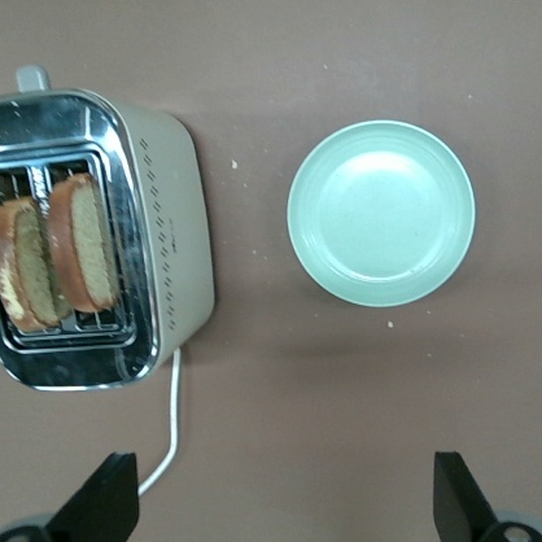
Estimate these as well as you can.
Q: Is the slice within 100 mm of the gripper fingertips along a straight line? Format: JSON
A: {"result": false}
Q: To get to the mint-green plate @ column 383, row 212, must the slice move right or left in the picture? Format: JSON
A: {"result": "right"}
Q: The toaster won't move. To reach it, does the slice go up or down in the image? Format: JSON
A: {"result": "up"}
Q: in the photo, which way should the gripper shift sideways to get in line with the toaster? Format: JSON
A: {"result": "left"}
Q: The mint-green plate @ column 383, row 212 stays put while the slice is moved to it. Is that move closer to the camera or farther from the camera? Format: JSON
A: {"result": "farther"}
